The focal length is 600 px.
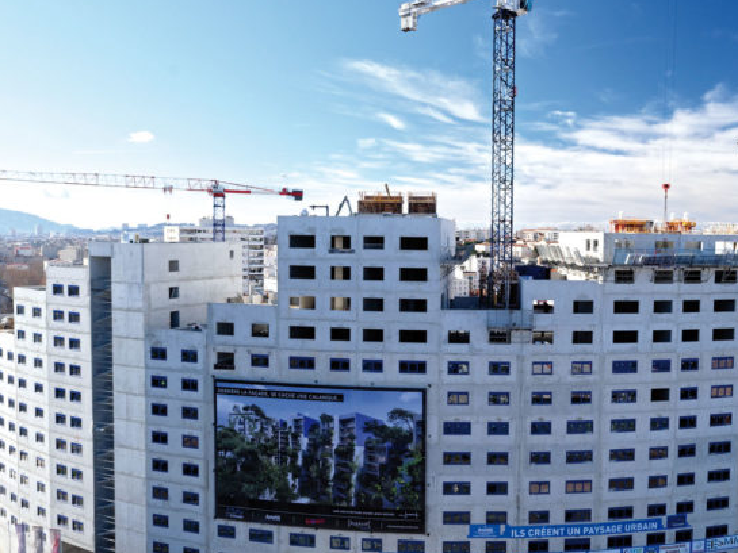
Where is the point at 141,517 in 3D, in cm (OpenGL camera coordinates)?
(-1981, -2197, -6068)

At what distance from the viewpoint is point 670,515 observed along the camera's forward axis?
48.6 meters

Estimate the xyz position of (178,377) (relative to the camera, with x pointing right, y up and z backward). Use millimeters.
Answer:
(-16145, -9037, -58361)

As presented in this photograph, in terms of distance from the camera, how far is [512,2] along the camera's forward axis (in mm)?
68433

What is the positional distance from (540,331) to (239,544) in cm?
3212

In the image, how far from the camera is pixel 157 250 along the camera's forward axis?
60576 mm

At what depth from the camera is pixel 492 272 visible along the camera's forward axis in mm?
55366

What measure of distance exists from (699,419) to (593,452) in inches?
398

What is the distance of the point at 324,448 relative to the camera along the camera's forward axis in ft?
173

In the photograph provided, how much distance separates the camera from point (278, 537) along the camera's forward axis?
179 feet

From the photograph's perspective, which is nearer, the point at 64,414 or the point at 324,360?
the point at 324,360

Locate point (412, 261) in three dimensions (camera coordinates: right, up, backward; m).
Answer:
(3.92, 1.20, -50.74)

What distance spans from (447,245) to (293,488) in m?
24.5

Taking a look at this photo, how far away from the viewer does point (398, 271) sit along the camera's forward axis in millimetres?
51205

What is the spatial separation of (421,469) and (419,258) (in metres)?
17.6

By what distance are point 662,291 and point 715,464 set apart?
53.9 ft

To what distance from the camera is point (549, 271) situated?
59336 mm

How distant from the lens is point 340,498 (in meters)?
52.5

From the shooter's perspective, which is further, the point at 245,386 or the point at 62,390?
the point at 62,390

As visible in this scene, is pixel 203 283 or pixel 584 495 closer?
pixel 584 495

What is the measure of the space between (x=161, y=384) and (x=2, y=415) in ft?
86.8
